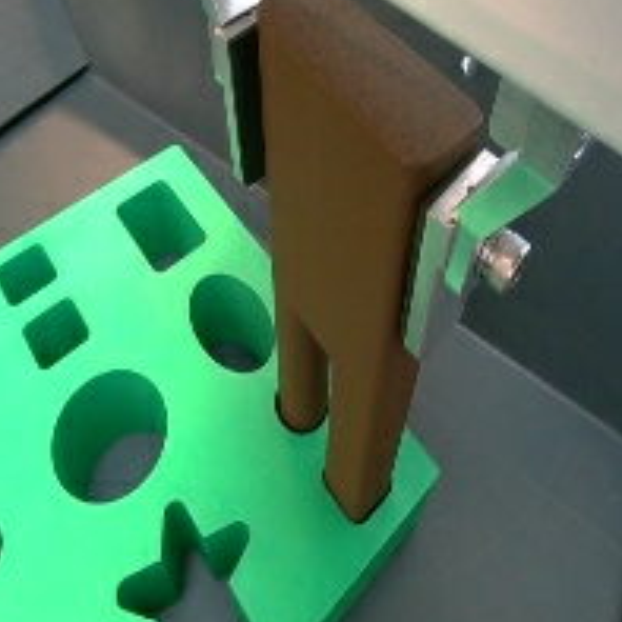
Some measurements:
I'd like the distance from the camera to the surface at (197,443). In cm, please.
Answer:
23.2
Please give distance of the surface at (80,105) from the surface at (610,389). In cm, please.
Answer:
43.3
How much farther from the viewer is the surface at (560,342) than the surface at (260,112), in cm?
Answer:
15.4
